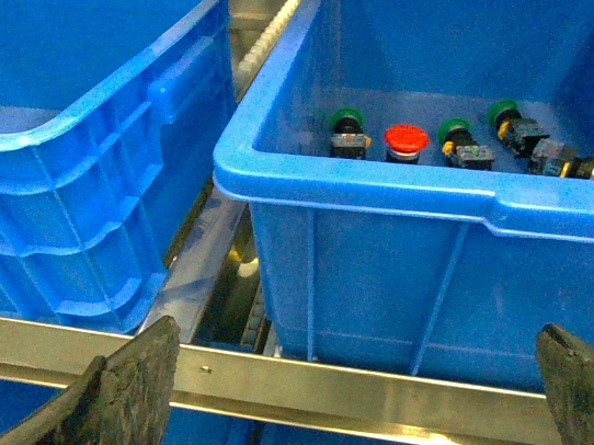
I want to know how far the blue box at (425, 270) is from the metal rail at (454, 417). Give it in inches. About 4.6 in
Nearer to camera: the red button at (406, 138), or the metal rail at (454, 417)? The metal rail
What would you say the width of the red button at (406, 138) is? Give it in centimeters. About 4.0 cm
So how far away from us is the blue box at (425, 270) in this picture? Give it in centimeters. About 21.3 cm
